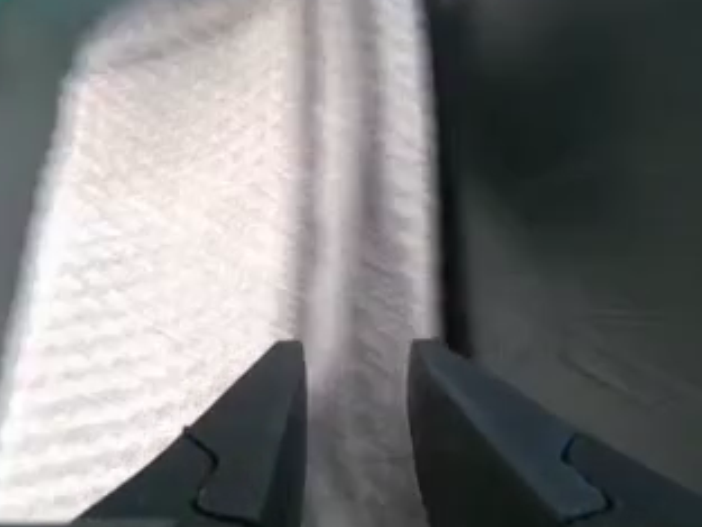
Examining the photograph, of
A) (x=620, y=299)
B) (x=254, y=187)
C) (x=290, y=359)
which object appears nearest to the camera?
(x=290, y=359)

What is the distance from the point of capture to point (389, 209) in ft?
0.502

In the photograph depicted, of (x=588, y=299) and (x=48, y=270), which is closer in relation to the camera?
(x=588, y=299)

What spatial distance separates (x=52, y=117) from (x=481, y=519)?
25.1 cm

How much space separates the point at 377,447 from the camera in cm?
12.5

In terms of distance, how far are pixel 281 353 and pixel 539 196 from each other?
0.070m

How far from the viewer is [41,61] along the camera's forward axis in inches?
12.16

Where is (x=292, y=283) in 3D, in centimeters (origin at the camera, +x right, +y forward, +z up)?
(-1.3, 15.4, -0.4)

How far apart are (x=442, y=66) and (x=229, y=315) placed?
0.260 feet

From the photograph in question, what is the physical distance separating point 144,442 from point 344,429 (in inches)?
2.08

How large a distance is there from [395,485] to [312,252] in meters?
0.054

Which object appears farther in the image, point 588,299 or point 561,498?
point 588,299

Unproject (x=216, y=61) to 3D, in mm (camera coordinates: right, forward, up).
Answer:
(-40, 212, 60)

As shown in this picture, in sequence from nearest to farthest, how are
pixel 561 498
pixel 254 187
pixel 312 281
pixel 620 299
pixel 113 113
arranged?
pixel 561 498 < pixel 620 299 < pixel 312 281 < pixel 254 187 < pixel 113 113

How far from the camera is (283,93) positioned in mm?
189

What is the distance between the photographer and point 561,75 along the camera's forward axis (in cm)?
15.8

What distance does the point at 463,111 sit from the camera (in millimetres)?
167

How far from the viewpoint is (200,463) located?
67mm

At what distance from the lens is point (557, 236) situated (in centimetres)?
13.9

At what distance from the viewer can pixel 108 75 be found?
0.772 feet

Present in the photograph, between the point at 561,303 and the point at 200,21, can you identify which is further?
the point at 200,21

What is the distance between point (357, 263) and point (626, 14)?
7.9 centimetres

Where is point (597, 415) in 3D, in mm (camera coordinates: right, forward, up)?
(39, 119, -24)
